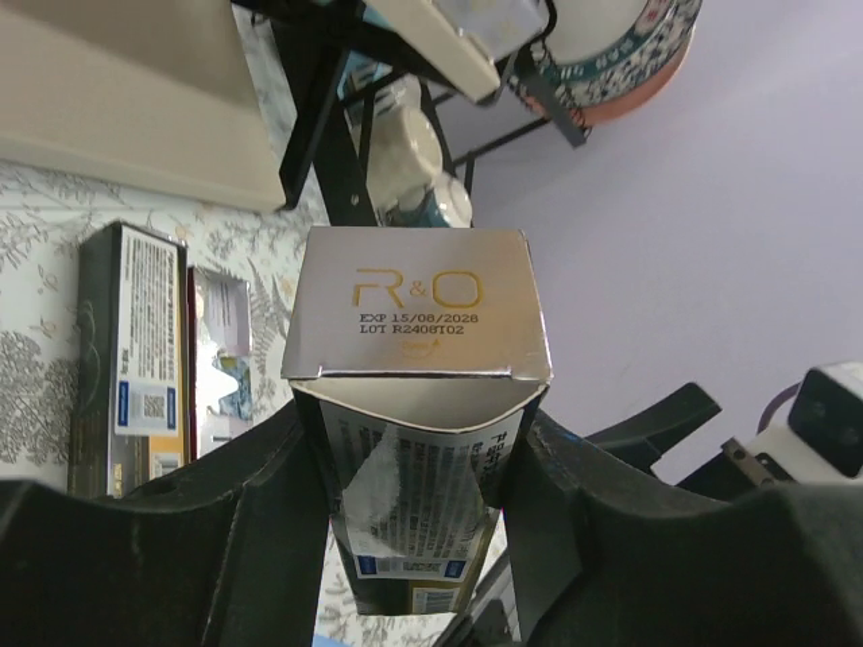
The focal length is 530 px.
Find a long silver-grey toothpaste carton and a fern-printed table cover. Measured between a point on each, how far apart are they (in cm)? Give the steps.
Long silver-grey toothpaste carton: pixel (418, 367), depth ≈ 9.4 cm
Fern-printed table cover: pixel (49, 209), depth ≈ 30.5 cm
Difference in the image plane ≈ 23.0 cm
Depth difference = 30.5 - 9.4 = 21.1 cm
Distance = sqrt(difference in the image plane^2 + depth difference^2) = sqrt(23.0^2 + 21.1^2) = 31.2 cm
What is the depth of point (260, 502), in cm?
7.5
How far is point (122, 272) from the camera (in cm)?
29.0
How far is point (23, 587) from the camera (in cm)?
3.6
